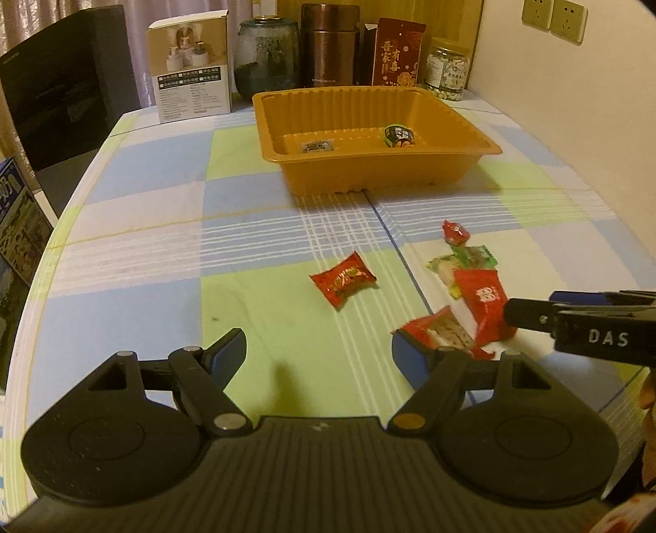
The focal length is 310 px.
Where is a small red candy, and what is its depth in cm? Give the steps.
Position in the image: (345, 278)
Opposite edges: (322, 293), (364, 263)
Apparent size = √((364 − 322)² + (293 − 263)²) = 52 px
True size ≈ 4.1 cm
Depth = focal length × true size / apparent size = 310 × 4.1 / 52 = 24.4 cm
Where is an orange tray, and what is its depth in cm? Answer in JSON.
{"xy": [351, 117], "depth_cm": 42.6}
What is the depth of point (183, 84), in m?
0.412
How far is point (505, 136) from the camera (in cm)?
48.0
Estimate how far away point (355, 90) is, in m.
0.402
